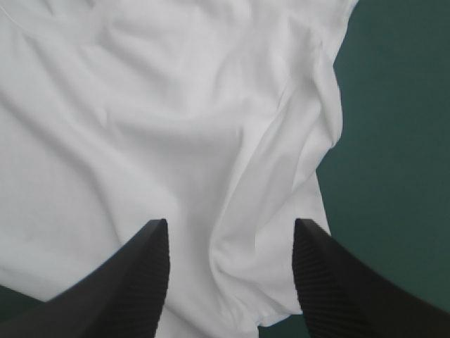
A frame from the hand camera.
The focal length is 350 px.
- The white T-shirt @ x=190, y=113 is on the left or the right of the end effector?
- For the white T-shirt, it's left.
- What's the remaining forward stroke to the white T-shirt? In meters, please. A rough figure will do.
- 0.16 meters or so.
